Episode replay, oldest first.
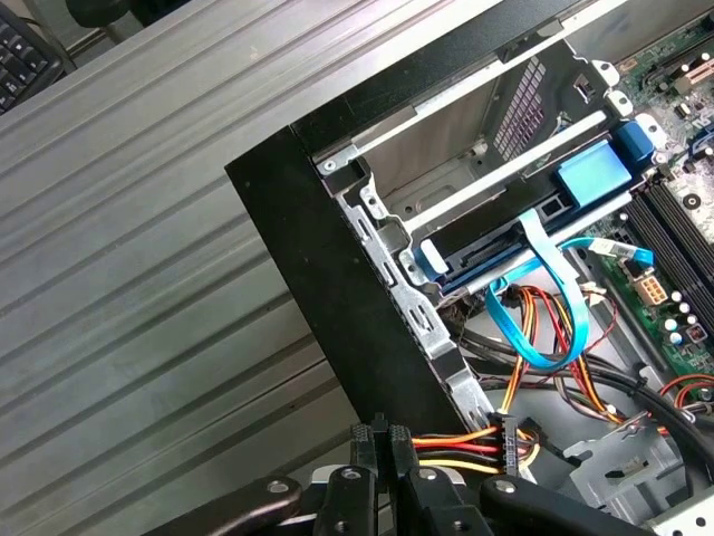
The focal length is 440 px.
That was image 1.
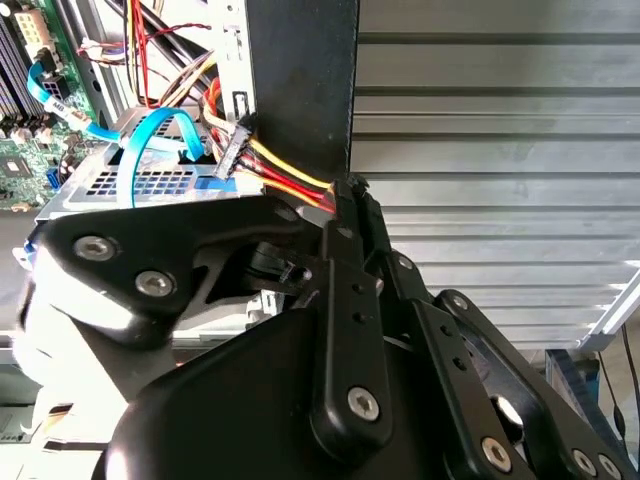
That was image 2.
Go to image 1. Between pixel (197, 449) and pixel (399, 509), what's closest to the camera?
Pixel (399, 509)
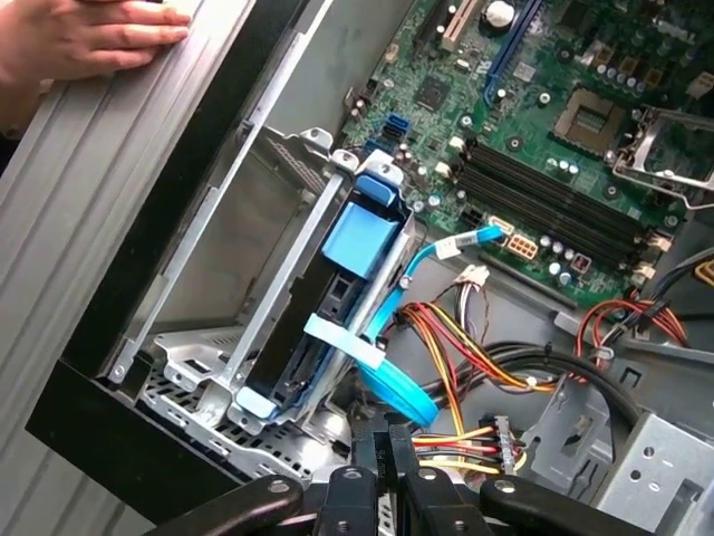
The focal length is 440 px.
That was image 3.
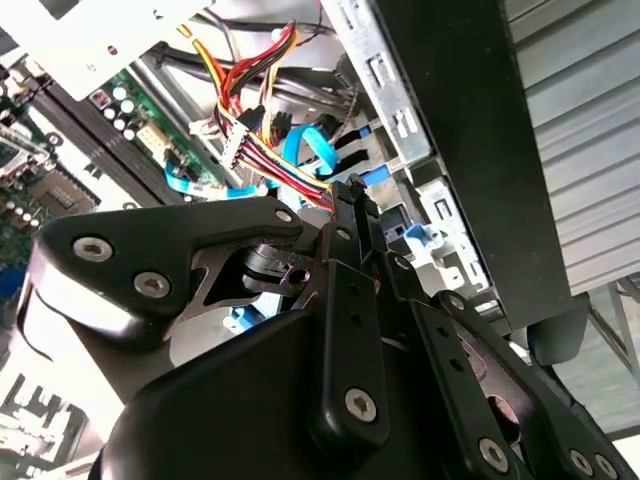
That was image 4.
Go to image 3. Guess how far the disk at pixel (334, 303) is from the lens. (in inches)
~7.6 in
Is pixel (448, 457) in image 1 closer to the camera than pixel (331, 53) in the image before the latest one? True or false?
True
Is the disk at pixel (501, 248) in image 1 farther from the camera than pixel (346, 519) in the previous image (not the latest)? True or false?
True
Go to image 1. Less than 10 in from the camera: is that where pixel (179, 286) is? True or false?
False
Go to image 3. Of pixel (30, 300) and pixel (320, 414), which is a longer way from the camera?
Pixel (30, 300)
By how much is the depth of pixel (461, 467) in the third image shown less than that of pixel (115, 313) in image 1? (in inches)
8.8 in
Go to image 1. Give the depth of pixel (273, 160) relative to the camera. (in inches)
~7.7 in
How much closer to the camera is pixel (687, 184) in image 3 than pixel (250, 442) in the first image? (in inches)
2.7 in
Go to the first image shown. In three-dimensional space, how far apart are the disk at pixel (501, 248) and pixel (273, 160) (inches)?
~4.3 in
